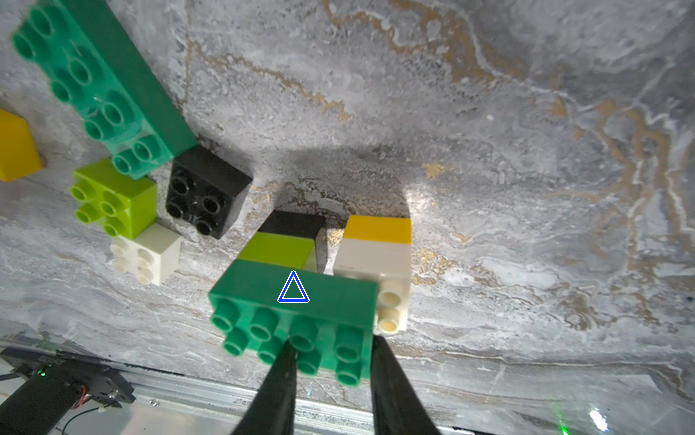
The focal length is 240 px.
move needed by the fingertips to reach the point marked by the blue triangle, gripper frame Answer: 16 millimetres left; 27 millimetres up; 4 millimetres forward
